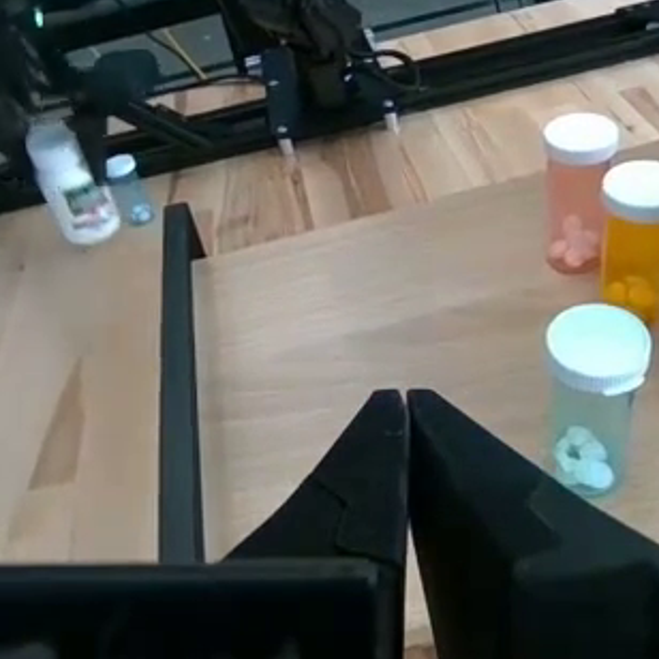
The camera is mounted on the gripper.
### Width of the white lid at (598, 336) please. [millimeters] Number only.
26

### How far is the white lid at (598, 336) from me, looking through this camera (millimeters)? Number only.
183

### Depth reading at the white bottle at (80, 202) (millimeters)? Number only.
540

